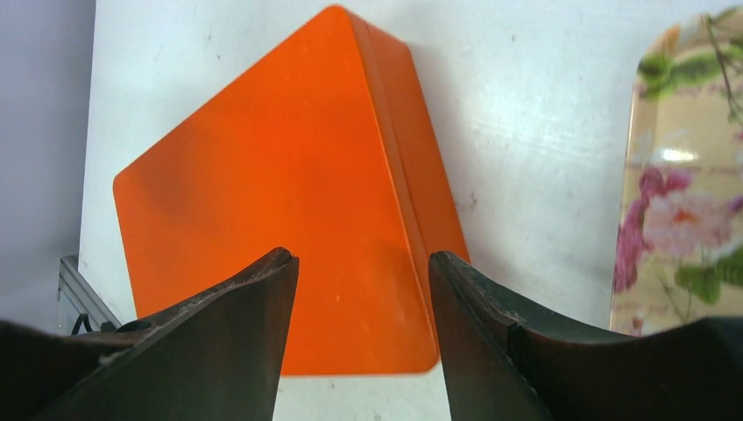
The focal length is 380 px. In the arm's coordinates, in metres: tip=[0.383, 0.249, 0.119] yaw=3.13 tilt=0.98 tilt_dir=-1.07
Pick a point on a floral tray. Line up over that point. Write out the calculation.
Floral tray: pixel (679, 239)
Going straight down, the gripper lands at: (417, 242)
Offset right in the picture ≈ 0.105 m
Offset up in the picture ≈ 0.003 m
Picture right, in the arm's axes = (cos(yaw), sin(yaw)) = (cos(3.13), sin(3.13)) = (-1.000, 0.012)
Picture up, in the arm's axes = (-sin(yaw), cos(yaw)) = (-0.012, -1.000)
Move = offset right × picture right + offset up × picture up = 0.105 × (-1.000, 0.012) + 0.003 × (-0.012, -1.000) = (-0.105, -0.002) m
New position = tip + move = (0.383, 0.249) + (-0.105, -0.002) = (0.278, 0.247) m
Distance to move = √((-0.105)² + (-0.002)²) = 0.105 m
Lined up to begin with (within 0.02 m)? 0.105 ≥ 0.02, so no
